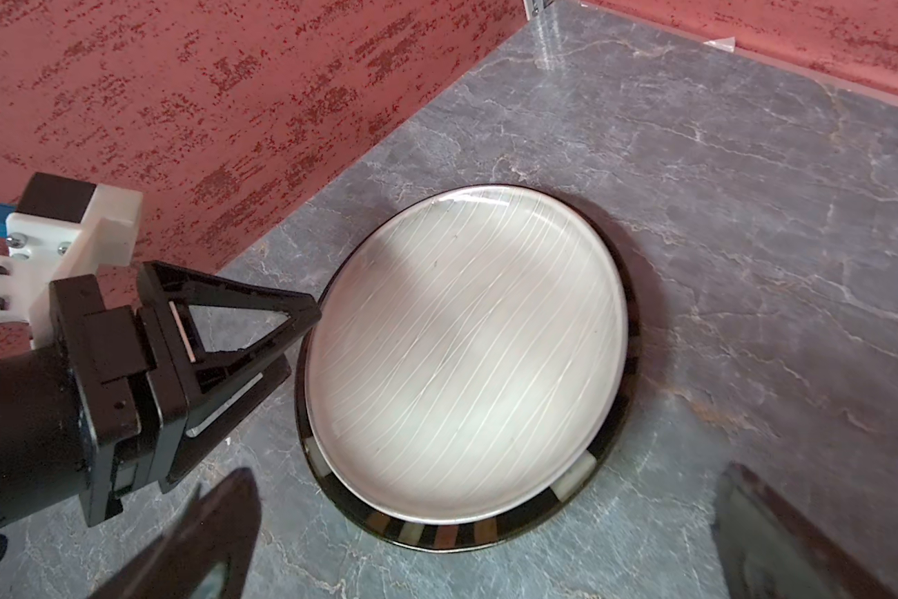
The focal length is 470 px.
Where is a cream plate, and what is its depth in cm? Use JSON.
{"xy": [466, 351], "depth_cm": 28.0}
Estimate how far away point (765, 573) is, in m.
0.074
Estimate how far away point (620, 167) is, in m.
0.365
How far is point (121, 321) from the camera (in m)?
0.180
